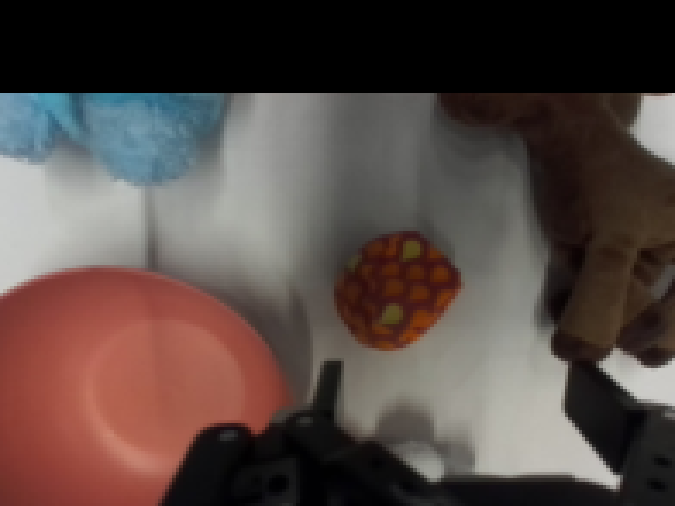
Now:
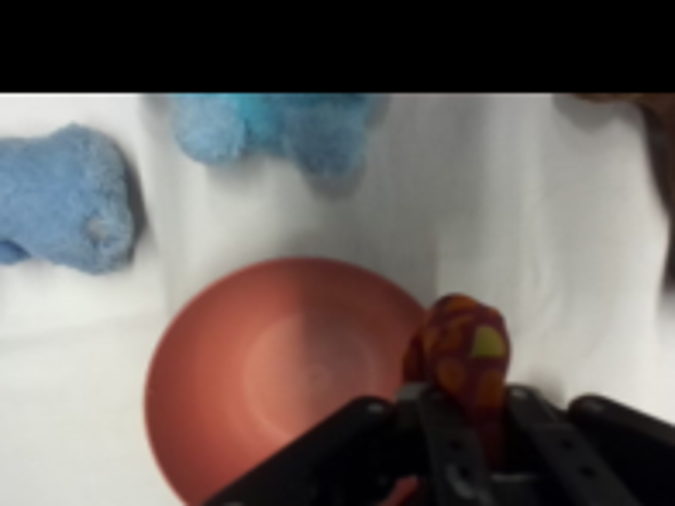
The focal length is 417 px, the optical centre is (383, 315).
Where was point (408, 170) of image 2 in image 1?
[273, 179]
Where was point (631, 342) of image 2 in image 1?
[505, 376]
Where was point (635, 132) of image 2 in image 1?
[517, 161]
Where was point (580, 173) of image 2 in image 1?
[458, 199]
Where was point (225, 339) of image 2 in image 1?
[55, 347]
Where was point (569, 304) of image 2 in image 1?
[443, 333]
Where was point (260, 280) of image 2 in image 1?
[80, 289]
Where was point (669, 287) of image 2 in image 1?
[544, 322]
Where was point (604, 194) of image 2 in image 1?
[482, 222]
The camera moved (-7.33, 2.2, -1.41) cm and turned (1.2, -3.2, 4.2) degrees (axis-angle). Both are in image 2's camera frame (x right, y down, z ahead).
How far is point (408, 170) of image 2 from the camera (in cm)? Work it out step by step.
In image 1: (273, 179)
Lens distortion: small
Corrected for the turn = (273, 179) rotated by (-1.2, 3.2, -4.2) degrees = (289, 198)
Disparity in x = 289 - 408 = -119 px
Pixels from centre = 289 - 383 = -94 px
Depth = (focal length · move right - pixels from centre · move ahead) / disparity = (417 · (-7.33) - (-94) · (-1.41)) / (-119) = (-3056.61 - 132.54) / (-119) = -3189.15 / (-119) = 26.8 cm
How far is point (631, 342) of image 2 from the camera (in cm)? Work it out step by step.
In image 1: (505, 376)
Lens distortion: small
Corrected for the turn = (505, 376) rotated by (-1.2, 3.2, -4.2) degrees = (536, 376)
Disparity in x = 536 - 631 = -95 px
Pixels from centre = 536 - 383 = 153 px
Depth = (focal length · move right - pixels from centre · move ahead) / disparity = (417 · (-7.33) - 153 · (-1.41)) / (-95) = (-3056.61 - (-215.73)) / (-95) = -2840.88 / (-95) = 29.9 cm
